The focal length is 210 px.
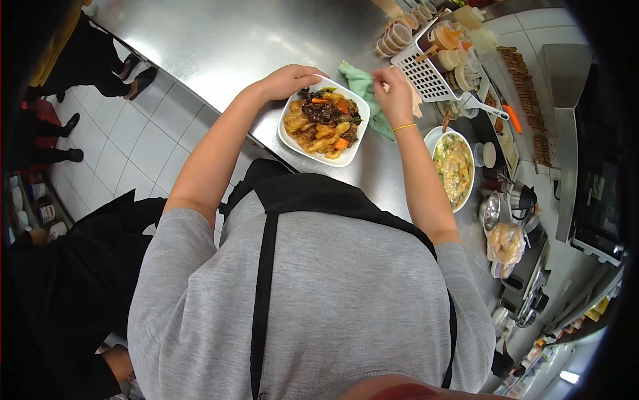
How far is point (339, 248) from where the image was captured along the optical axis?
0.171m

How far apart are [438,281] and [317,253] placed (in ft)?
0.428

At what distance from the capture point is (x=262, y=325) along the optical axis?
0.361 ft

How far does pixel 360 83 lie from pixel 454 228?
0.311m

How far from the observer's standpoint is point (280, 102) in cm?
34.8

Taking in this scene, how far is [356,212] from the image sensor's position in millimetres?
204

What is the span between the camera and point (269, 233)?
151mm

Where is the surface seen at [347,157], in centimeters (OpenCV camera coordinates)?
(5.2, -8.3, 36.6)

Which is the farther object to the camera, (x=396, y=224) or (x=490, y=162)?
(x=490, y=162)

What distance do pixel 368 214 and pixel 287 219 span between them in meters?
0.088

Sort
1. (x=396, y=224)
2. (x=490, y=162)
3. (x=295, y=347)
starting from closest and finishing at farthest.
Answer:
(x=295, y=347)
(x=396, y=224)
(x=490, y=162)

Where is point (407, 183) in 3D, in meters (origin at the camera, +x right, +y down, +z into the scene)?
(0.155, -0.034, 0.334)

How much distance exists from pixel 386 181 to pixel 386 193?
3.0 centimetres

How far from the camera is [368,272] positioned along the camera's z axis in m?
0.168

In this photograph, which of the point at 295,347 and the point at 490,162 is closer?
the point at 295,347

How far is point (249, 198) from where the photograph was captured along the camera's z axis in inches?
12.12

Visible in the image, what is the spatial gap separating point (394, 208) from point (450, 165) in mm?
184

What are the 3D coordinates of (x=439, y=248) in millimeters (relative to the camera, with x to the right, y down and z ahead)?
(177, 67, 258)

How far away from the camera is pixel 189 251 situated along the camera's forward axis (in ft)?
0.532

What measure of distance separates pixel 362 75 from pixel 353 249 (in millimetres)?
331

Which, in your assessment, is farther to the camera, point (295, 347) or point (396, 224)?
point (396, 224)

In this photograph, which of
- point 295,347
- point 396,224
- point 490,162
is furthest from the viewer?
point 490,162

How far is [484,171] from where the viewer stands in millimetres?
564
